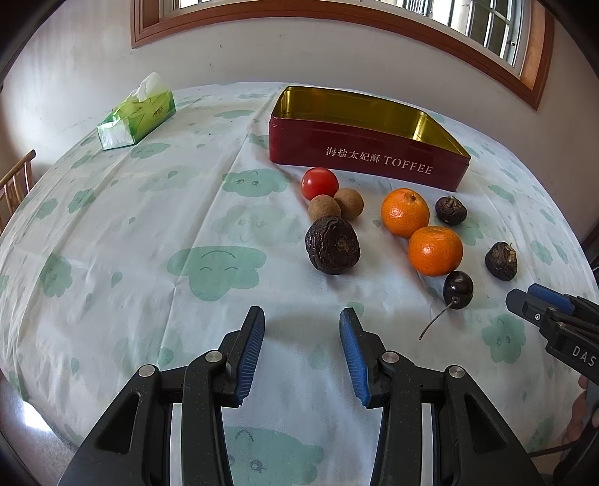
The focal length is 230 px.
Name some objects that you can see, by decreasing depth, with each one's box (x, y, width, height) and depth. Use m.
- green tissue pack: [97, 73, 79, 77]; 0.267 m
- red rectangular tin: [269, 86, 201, 105]; 0.195 m
- dark dried fruit: [435, 196, 32, 30]; 0.187 m
- red cherry tomato: [301, 167, 38, 33]; 0.176 m
- brown longan: [334, 188, 30, 32]; 0.171 m
- brown longan: [308, 194, 33, 28]; 0.164 m
- dark dried fruit: [305, 216, 55, 59]; 0.137 m
- dark dried fruit: [443, 271, 31, 39]; 0.128 m

